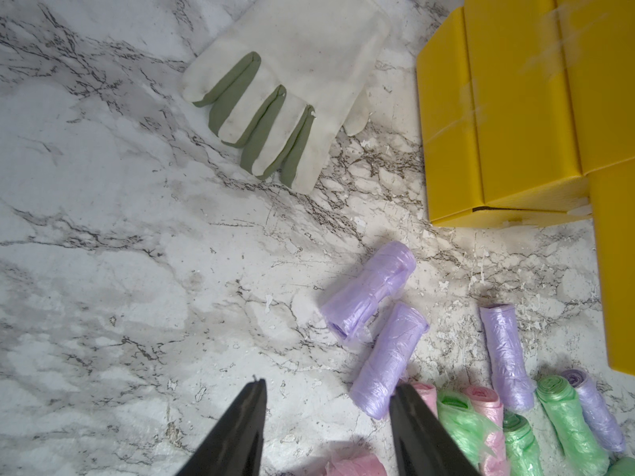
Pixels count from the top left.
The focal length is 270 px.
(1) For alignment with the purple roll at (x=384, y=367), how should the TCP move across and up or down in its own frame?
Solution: Right: 0.053 metres and down: 0.115 metres
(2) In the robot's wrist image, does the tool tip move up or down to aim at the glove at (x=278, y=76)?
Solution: Up
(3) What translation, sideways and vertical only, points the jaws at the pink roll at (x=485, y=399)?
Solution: Right: 0.165 metres and down: 0.172 metres
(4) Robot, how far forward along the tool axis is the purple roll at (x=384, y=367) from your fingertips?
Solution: Around 0.105 metres
